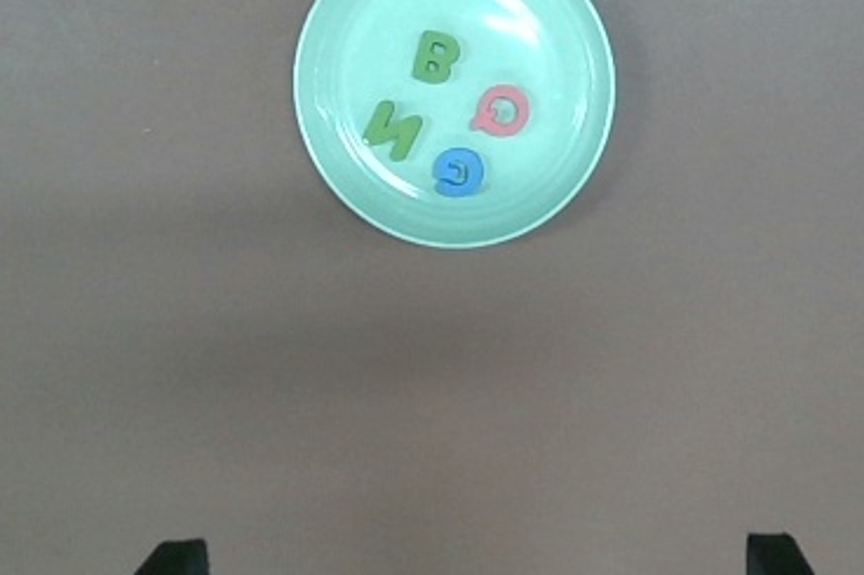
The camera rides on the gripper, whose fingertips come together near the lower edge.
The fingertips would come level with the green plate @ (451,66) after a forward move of 43 centimetres.
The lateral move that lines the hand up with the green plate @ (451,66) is 4 centimetres left.
